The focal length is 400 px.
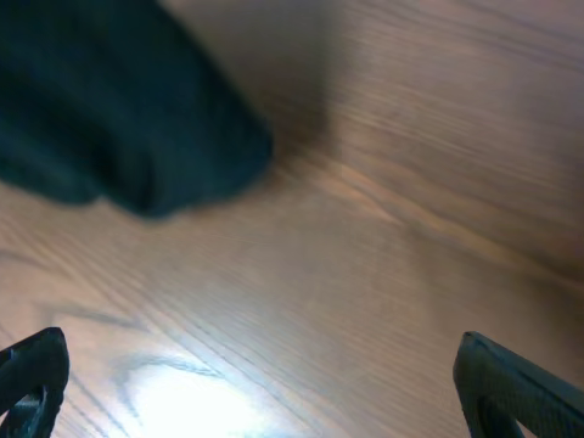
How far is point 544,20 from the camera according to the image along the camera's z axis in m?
0.382

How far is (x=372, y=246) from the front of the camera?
0.342 m

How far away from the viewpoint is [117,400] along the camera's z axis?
330mm

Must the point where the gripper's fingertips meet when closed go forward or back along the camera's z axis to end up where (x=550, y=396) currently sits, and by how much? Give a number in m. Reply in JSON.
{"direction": "back", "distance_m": 0.026}

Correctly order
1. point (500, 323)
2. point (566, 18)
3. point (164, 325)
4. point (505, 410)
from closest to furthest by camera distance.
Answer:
point (505, 410) → point (500, 323) → point (164, 325) → point (566, 18)

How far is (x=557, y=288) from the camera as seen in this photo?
0.315m

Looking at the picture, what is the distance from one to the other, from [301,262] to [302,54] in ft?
0.709

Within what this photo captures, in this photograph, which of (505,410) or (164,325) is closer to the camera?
(505,410)

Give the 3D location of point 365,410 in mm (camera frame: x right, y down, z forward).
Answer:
(56, 147, 307)

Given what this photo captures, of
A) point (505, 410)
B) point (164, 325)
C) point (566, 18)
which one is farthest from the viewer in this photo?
point (566, 18)

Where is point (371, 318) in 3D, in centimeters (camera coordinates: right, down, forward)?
(6.4, 8.0, 32.5)

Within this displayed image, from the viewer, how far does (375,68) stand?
0.391 meters

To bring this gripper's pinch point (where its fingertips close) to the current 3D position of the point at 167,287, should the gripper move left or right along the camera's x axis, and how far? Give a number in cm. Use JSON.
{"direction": "left", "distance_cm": 10.6}

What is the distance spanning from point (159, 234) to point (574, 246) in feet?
1.143

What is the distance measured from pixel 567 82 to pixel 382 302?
0.253 meters

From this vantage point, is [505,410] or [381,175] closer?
[505,410]

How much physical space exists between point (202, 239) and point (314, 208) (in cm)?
10.7

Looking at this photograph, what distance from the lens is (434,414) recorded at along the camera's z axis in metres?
0.300

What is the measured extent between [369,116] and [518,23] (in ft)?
0.543

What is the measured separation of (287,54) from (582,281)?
1.071 ft

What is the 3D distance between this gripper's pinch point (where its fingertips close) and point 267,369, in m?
0.246

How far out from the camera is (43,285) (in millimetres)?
369

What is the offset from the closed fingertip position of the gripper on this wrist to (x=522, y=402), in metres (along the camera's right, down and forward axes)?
(0.050, -0.001, -0.020)

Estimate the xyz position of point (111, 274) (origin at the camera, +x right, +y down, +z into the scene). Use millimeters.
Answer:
(-173, 53, 364)

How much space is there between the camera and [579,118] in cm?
35.1

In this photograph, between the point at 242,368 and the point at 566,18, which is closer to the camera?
the point at 242,368

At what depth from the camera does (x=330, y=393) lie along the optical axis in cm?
31.3
